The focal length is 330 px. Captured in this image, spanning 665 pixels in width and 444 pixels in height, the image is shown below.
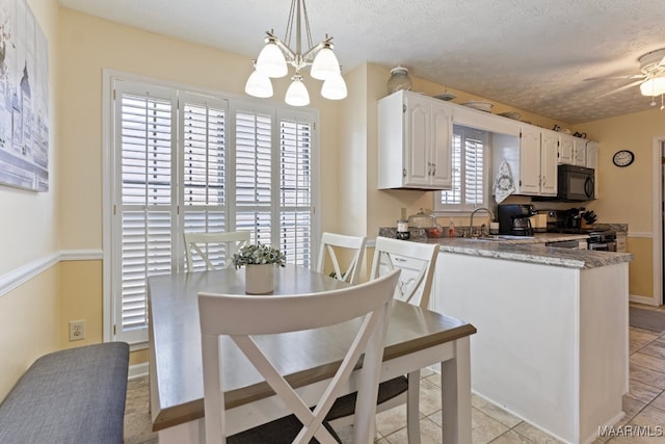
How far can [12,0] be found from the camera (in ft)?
4.23

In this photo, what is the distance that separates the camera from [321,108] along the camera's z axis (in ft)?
10.2

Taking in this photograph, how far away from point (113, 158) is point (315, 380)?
87.0 inches

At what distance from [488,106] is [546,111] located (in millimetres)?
1473

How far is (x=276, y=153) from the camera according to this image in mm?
2883

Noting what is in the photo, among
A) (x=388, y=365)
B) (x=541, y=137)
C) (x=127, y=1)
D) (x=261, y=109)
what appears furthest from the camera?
(x=541, y=137)

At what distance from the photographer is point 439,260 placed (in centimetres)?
239

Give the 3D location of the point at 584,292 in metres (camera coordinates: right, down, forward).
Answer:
(1.24, 0.35, 1.62)

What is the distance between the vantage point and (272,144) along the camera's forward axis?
113 inches

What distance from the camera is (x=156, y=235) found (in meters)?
2.37

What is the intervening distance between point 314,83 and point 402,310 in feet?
8.10

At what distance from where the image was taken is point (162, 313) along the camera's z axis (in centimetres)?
123

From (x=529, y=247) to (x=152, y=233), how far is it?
255 cm

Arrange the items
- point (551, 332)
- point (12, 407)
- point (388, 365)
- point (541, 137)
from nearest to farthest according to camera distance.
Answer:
point (388, 365) < point (12, 407) < point (551, 332) < point (541, 137)

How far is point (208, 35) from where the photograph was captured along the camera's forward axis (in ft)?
8.05

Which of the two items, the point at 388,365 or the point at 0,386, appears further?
the point at 0,386

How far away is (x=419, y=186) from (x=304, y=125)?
118 centimetres

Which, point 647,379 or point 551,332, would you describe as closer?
point 551,332

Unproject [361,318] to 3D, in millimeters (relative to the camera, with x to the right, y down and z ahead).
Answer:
(104, 353, 1197)

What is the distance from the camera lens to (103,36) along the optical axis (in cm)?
224

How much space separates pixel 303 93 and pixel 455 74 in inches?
79.2

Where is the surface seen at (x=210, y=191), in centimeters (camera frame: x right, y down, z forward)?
(-97, -24, 259)

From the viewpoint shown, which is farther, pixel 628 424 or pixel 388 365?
pixel 628 424
